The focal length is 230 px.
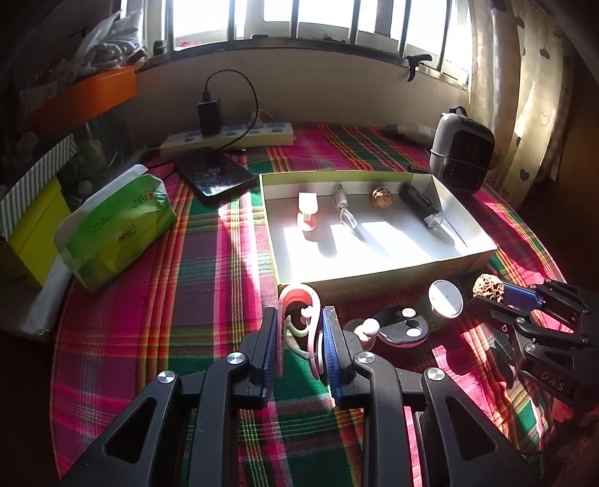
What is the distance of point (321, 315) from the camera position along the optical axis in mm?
117

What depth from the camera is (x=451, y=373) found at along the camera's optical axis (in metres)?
0.139

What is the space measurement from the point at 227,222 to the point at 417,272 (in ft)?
0.635

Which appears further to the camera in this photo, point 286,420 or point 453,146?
point 453,146

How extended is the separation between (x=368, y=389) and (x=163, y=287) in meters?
0.187

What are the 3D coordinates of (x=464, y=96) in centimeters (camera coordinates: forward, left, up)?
(45.0, -51.8, 49.5)

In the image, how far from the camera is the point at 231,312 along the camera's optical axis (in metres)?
0.172

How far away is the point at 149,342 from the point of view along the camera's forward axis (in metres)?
0.146

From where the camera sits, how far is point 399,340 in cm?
13.5

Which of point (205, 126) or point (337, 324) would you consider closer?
point (337, 324)

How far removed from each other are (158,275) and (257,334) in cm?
15.0

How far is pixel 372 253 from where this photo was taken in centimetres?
21.9

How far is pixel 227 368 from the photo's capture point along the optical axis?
0.236 ft

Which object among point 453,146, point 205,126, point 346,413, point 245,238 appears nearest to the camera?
point 346,413

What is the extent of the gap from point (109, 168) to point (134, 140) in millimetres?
125

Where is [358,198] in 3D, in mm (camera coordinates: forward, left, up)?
(276, -74, 70)

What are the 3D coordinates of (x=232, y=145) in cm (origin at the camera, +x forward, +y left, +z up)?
(37.0, 12.0, 19.6)

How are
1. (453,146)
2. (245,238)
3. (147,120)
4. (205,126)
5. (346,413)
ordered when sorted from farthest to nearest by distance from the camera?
1. (147,120)
2. (205,126)
3. (453,146)
4. (245,238)
5. (346,413)

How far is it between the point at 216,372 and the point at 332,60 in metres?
0.591

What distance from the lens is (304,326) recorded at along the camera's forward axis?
0.123m

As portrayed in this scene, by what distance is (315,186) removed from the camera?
0.264m

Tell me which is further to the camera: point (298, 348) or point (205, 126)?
point (205, 126)

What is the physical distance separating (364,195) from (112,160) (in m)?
0.481
